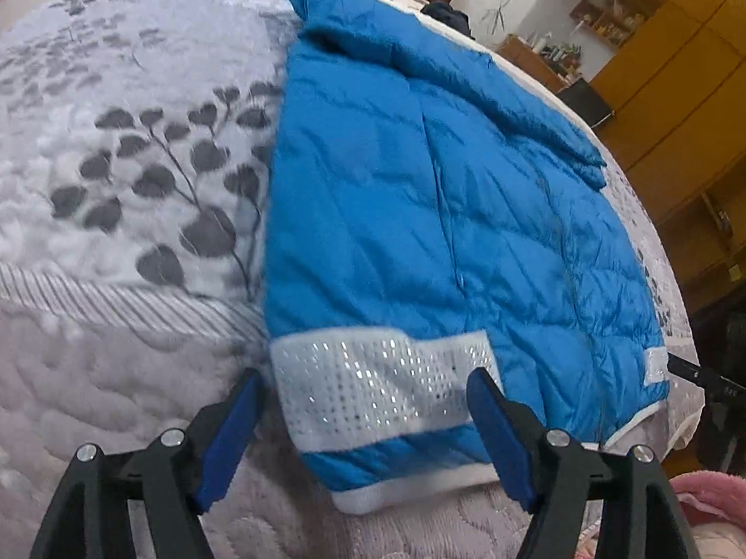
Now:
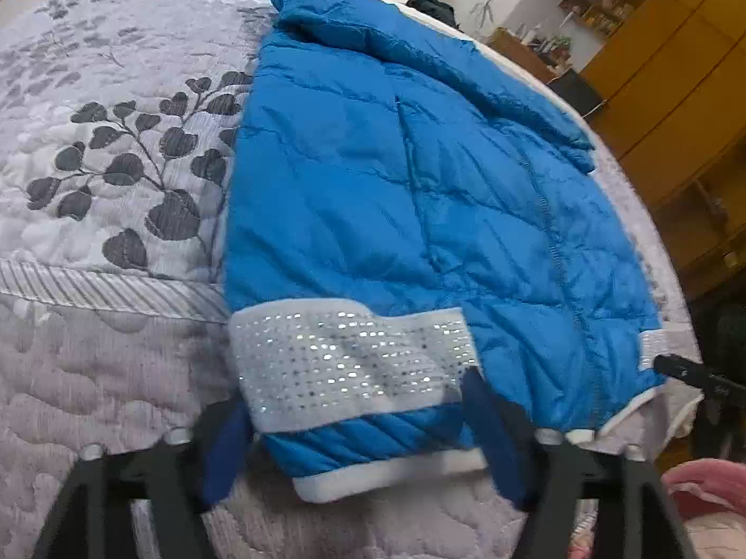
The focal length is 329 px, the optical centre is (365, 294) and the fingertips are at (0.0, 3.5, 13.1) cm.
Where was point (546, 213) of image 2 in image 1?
[561, 233]
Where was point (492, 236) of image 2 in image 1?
[513, 260]
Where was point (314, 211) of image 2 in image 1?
[353, 238]
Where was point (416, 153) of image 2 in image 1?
[444, 176]
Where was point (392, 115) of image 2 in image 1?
[420, 135]
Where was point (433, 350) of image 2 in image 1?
[462, 372]
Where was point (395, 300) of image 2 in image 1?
[428, 324]
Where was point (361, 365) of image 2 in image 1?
[401, 389]
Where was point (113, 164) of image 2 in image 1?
[142, 175]
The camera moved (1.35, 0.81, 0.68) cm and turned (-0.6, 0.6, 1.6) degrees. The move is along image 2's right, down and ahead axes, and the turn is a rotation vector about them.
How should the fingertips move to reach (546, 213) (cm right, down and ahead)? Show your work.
Same point in image 1: (561, 233)
Lens distortion: too large to triangulate
Depth ≈ 22.7 cm
Right of the camera ≈ 14.3 cm
Down from the camera ≈ -6.5 cm
Offset = (right, down, depth) − fingertips = (14.3, -6.5, 22.7) − (0.0, 3.5, 13.1) = (14.3, -10.0, 9.6) cm
Between the fingers? no
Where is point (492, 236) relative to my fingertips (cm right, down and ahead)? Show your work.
Same point in image 1: (513, 260)
Lens distortion: small
Corrected for the turn = (513, 260) rotated by (0.6, -0.6, -1.6) degrees = (508, 253)
Parallax in y = 253 − 236 = 17 px
Pixels from centre = 253 − 294 = -41 px
Depth = (focal length × move down − pixels from centre × move ahead) ÷ parallax = (329 × 0.81 − (-41) × 0.68) ÷ 17 = (266.49 − (-27.88)) ÷ 17 = 294.37 ÷ 17 = 17.3 cm
Right of the camera ≈ 7.1 cm
Down from the camera ≈ -3.2 cm
Offset = (right, down, depth) − fingertips = (7.1, -3.2, 17.3) − (0.0, 3.5, 13.1) = (7.1, -6.7, 4.2) cm
Between the fingers? no
